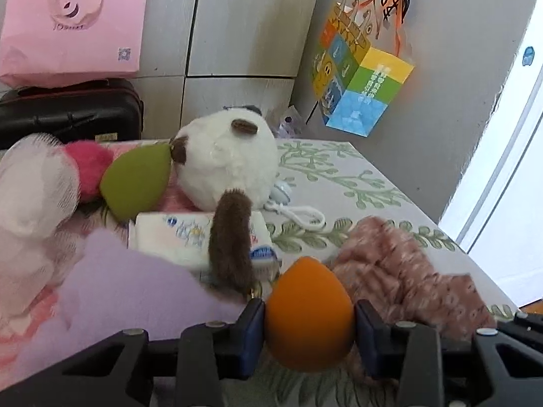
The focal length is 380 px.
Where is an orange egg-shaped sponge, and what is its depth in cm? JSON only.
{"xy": [309, 324], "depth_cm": 12.7}
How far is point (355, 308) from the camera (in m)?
0.136
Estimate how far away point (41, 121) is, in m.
0.569
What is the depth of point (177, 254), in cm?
19.0
